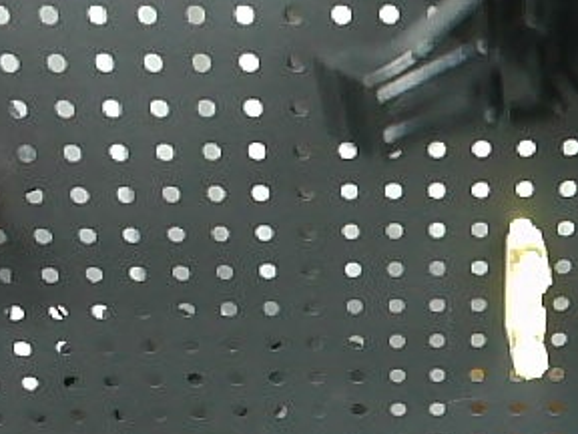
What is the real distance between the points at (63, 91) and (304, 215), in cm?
9.2
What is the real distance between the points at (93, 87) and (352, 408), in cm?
15.5
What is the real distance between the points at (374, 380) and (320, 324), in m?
0.032
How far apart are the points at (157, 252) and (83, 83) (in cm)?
6.5
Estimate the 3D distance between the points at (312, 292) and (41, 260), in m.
0.100
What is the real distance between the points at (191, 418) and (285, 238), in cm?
8.9
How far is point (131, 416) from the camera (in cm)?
39.4
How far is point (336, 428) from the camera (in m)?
0.401
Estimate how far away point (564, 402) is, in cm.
39.5
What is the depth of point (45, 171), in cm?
34.9
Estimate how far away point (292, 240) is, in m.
0.362
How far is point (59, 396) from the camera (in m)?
0.391
